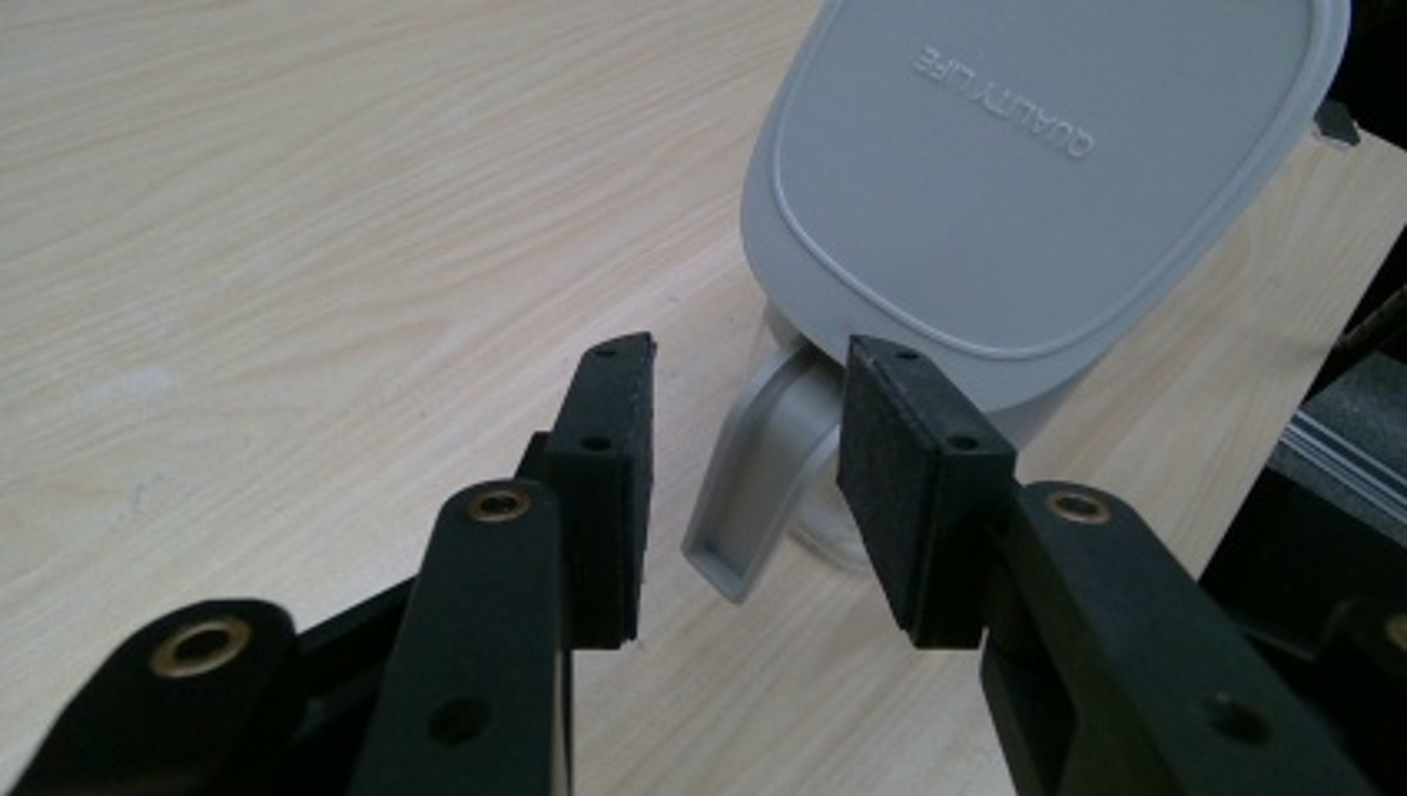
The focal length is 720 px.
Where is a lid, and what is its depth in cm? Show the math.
Pixel: (1023, 147)
Endpoints: (744, 205), (1242, 205)
Apparent size = 1242 − 744 = 498 px
Real size ≈ 9.0 cm
Distance = focal length × real size / apparent size = 720 × 9.0 / 498 = 13.0 cm
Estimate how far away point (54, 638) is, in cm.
18.1
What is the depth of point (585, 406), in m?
0.090
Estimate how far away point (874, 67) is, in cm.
14.4
